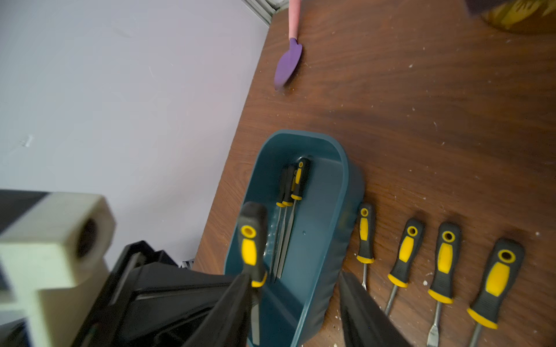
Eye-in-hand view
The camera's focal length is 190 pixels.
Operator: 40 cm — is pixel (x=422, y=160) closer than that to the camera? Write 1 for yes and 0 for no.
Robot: 1
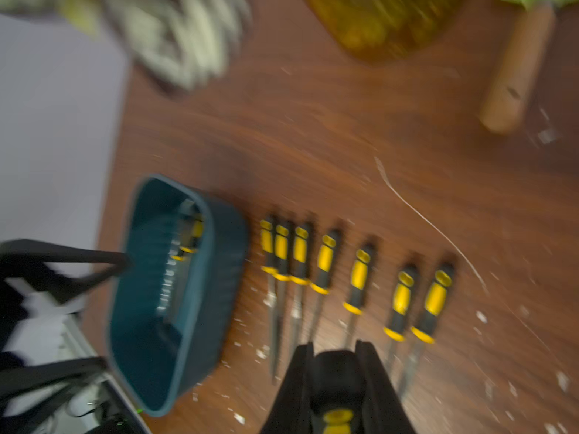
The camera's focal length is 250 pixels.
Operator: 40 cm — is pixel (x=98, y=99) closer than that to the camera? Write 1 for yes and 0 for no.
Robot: 0
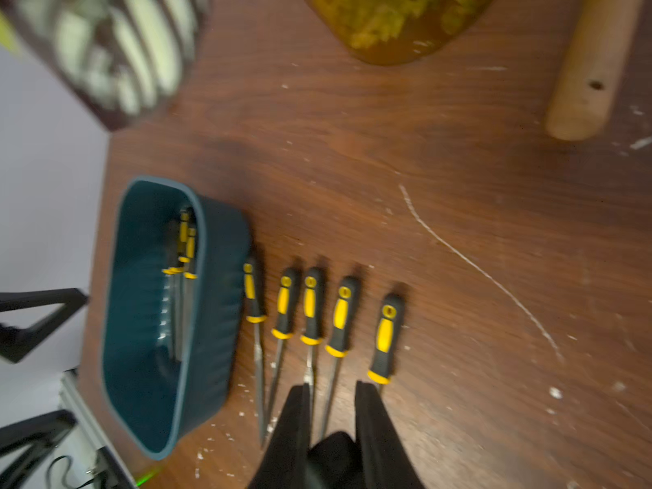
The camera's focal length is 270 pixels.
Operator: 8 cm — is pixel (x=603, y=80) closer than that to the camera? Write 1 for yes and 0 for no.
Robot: 0
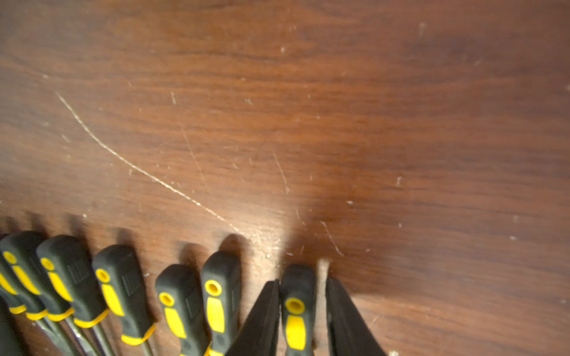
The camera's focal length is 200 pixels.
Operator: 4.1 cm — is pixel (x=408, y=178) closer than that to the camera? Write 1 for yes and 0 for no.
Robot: 0
